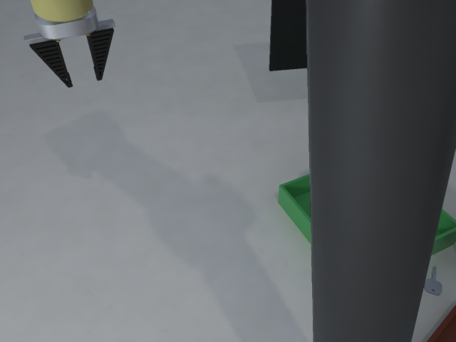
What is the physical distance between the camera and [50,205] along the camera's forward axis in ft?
2.708

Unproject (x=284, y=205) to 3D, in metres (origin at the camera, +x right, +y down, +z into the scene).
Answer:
(0.108, 0.066, 0.785)

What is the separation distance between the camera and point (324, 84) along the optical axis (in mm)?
185

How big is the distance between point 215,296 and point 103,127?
549mm

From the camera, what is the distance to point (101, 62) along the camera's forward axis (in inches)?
20.32

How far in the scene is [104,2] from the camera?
1634 mm

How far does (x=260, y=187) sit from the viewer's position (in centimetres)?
84.2

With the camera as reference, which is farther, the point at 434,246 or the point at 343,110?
the point at 434,246

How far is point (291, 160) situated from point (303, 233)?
206 millimetres

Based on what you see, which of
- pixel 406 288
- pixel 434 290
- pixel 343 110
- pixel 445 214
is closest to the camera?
pixel 343 110

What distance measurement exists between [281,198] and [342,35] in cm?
63.4

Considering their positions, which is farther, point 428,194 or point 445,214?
point 445,214

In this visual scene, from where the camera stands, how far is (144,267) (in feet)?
2.328

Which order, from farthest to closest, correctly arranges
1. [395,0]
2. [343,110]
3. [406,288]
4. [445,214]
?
[445,214] > [406,288] > [343,110] > [395,0]

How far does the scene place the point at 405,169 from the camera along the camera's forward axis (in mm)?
188

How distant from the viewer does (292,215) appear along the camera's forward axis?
76.6 cm

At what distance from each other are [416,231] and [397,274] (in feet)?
0.107

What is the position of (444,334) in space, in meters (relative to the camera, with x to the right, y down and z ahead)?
(0.316, 0.239, 0.603)

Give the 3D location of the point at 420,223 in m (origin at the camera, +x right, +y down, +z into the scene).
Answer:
(0.099, 0.027, 0.211)

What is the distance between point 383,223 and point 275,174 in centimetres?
66.0

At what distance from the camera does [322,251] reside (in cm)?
25.1

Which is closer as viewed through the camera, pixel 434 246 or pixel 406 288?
pixel 406 288

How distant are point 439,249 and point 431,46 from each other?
64.9 centimetres
